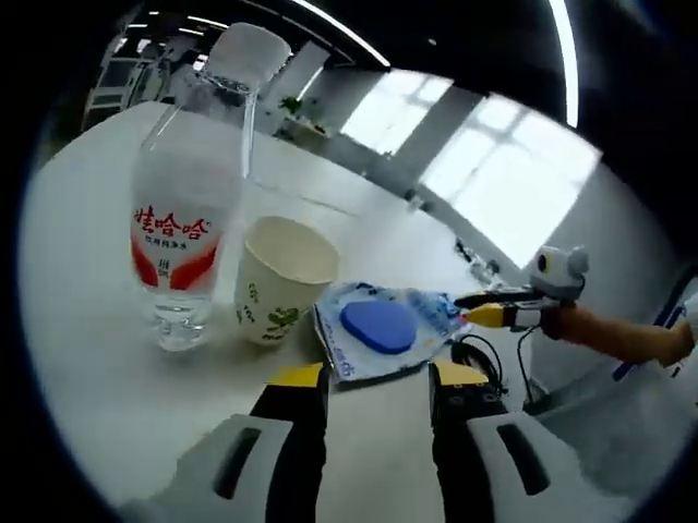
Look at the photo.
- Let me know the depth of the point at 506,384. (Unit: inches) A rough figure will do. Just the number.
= 13
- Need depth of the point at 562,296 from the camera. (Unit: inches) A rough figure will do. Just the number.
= 9
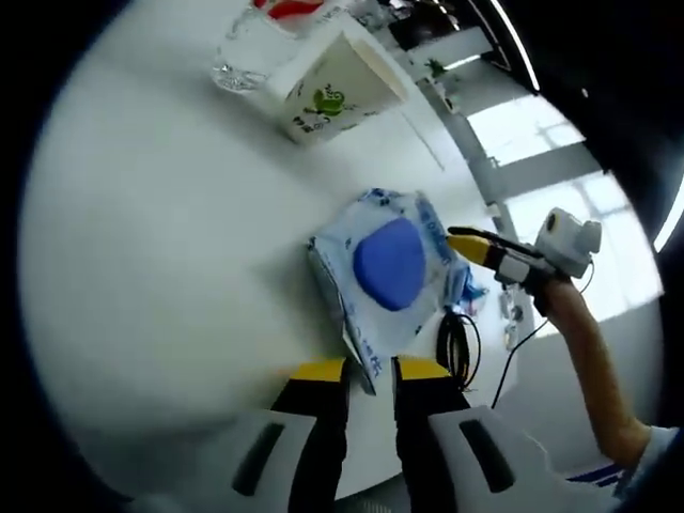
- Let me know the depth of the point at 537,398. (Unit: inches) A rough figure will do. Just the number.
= 53
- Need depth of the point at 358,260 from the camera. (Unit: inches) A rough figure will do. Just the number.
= 6
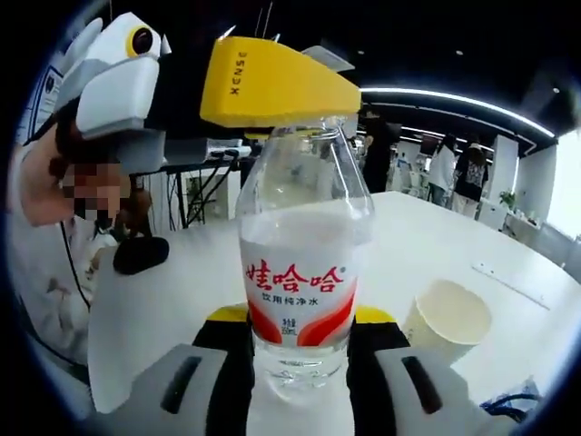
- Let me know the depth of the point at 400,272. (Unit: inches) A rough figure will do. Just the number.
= 10
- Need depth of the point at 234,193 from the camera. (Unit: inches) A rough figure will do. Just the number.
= 70
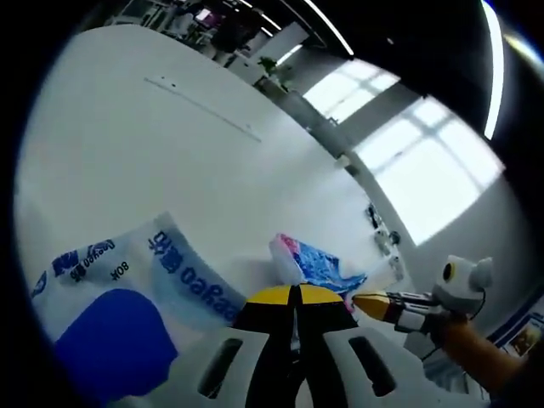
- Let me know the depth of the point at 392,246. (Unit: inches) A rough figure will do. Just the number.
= 46
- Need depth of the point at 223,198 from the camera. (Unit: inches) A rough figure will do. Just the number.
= 8
